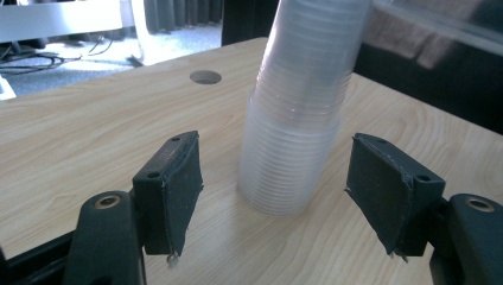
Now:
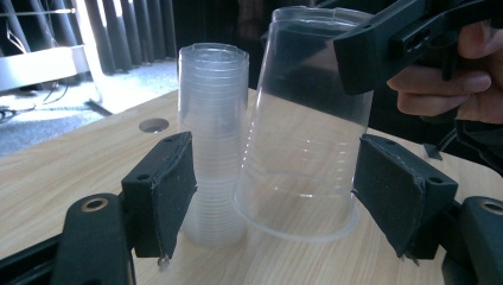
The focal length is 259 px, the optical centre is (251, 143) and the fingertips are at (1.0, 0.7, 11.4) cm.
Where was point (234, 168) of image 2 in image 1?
[321, 122]
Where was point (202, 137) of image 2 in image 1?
[288, 82]
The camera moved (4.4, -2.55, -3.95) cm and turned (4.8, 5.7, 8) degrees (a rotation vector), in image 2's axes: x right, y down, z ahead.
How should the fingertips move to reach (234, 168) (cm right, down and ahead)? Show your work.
In image 1: (321, 122)
Lens distortion: small
Corrected for the turn = (321, 122) rotated by (-4.8, -5.7, -8) degrees = (292, 136)
Parallax in x = 292 - 234 = 58 px
Pixels from centre = 292 - 251 = 41 px
Depth = (focal length × move right - pixels from centre × move ahead) / parallax = (259 × 4.4 - 41 × (-3.95)) / 58 = (1139.6 - (-161.95)) / 58 = 1301.55 / 58 = 22.4 cm
Right of the camera = (x - centre x) × depth / focal length = (234 - 251) × 22.4 / 259 = -1.5 cm
Down from the camera = (y - centre y) × depth / focal length = (168 - 143) × 22.4 / 259 = 2.2 cm
Offset = (right, down, depth) - fingertips = (-1.5, 2.2, 22.4) - (1.0, 0.7, 11.4) = (-2.5, 1.5, 11.0) cm
Between the fingers? no
